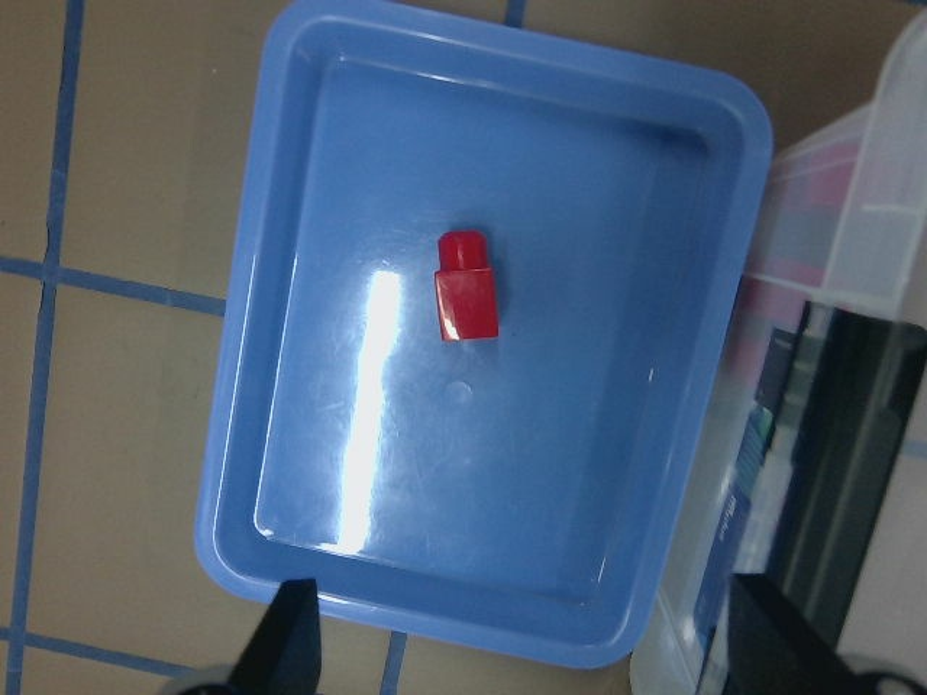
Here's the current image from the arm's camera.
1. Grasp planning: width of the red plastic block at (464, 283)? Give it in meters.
0.032 m
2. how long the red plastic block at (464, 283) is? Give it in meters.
0.058 m
